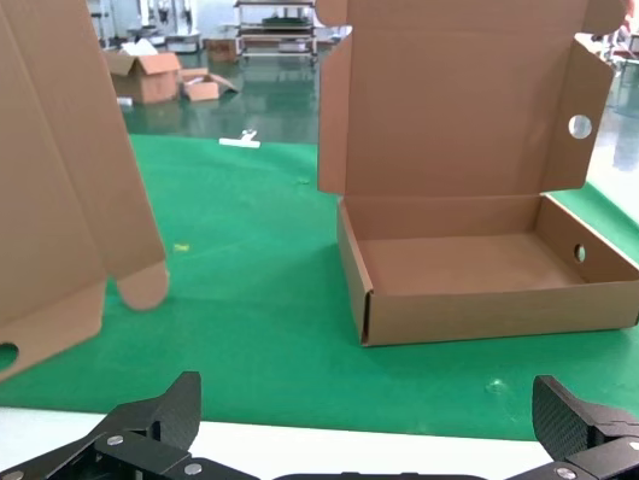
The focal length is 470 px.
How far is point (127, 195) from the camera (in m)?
0.365
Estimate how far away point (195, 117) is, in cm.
299.5
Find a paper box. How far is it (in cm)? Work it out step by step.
Position in the image: (144, 78)
Endpoints: (141, 103), (142, 56)
Span in pixels = √((142 − 141)² + (103 − 56)²) = 47 px
Physical span ≈ 30.0 cm
Depth = focal length × physical span ÷ span in pixels = 470 × 30.0 ÷ 47 = 300.0 cm
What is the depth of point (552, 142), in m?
0.491
